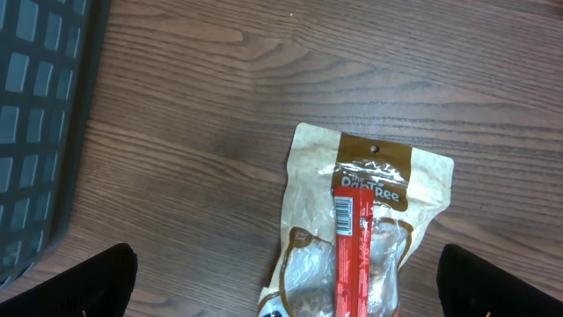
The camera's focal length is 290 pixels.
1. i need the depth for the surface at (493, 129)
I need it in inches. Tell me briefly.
The surface at (493, 129) has a depth from the camera of 10.6 inches.
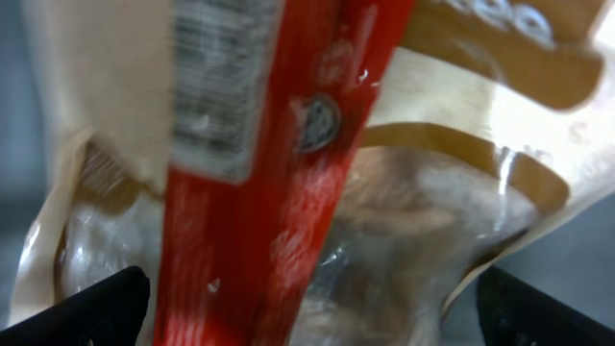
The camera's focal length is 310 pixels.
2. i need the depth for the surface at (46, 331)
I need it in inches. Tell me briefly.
The surface at (46, 331) has a depth from the camera of 2.4 inches.
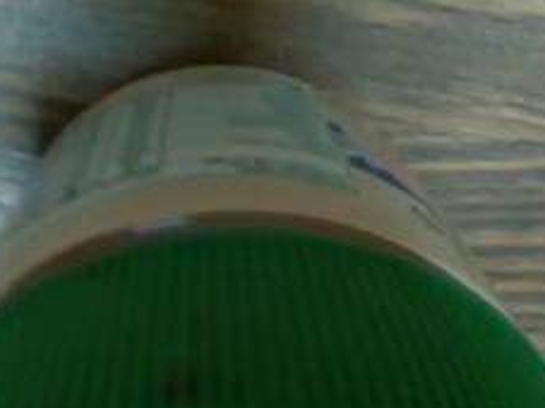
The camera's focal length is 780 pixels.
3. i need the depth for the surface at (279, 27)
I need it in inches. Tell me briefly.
The surface at (279, 27) has a depth from the camera of 4.7 inches.
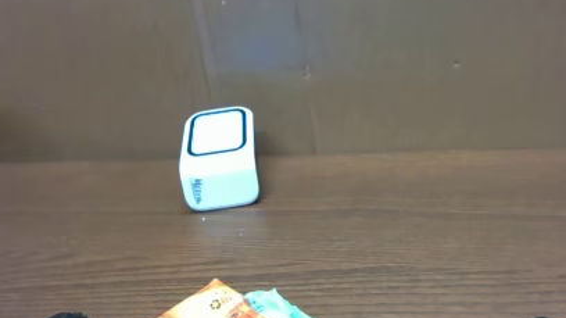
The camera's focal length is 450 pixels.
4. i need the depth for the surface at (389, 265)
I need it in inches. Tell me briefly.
The surface at (389, 265) has a depth from the camera of 15.6 inches.
